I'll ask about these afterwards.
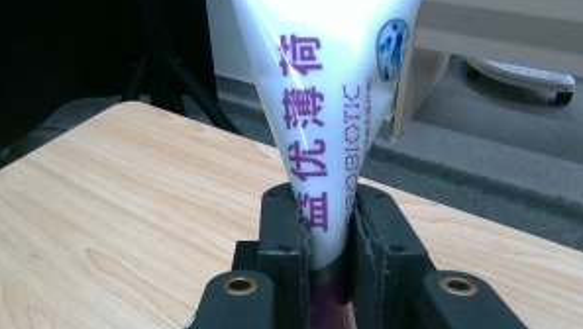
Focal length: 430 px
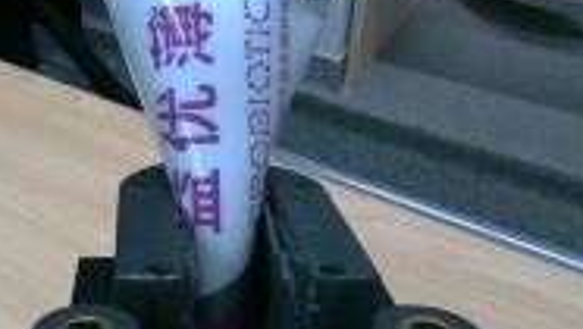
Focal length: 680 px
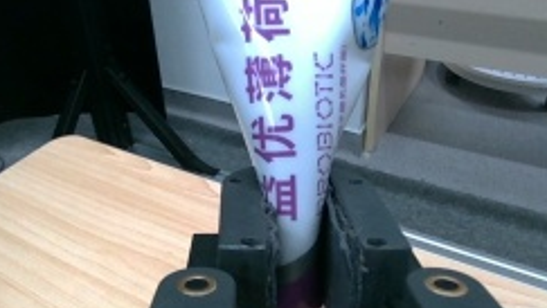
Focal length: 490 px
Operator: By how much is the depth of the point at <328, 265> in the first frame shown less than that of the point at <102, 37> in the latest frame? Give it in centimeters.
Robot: 122.3
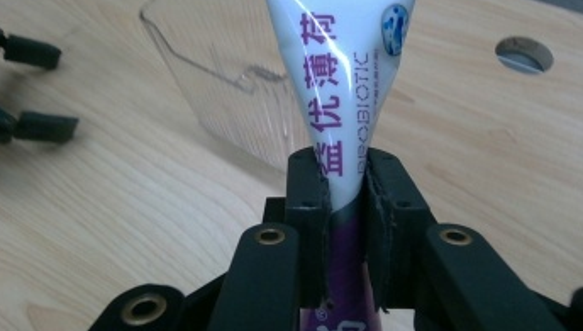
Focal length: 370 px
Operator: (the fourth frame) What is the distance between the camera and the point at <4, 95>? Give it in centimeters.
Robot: 34.3
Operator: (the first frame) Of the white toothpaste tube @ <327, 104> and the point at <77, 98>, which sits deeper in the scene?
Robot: point at <77, 98>
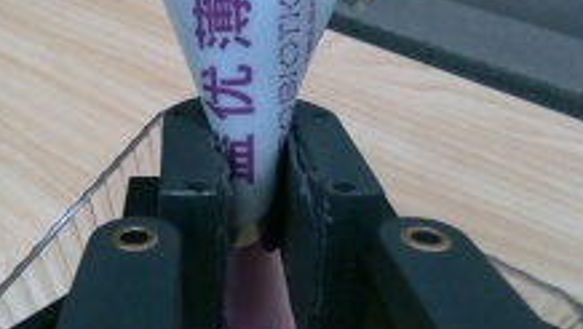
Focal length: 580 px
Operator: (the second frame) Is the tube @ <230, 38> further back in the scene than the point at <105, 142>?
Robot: No.
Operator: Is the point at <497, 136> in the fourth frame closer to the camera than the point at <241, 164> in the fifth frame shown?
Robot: No.
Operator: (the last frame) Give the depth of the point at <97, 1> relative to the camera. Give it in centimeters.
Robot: 38.0
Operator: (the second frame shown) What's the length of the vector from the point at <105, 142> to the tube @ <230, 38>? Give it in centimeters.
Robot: 43.7
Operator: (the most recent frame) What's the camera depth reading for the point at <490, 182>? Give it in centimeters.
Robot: 30.7
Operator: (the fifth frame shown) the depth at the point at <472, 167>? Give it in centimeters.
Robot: 31.3
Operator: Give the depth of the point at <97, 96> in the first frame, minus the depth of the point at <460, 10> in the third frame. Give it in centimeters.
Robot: 40.0
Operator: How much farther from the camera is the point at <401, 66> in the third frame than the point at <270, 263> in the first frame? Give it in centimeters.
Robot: 141.7
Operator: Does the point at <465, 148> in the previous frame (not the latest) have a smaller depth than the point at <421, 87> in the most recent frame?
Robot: Yes.
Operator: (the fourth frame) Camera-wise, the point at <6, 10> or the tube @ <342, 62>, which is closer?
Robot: tube @ <342, 62>
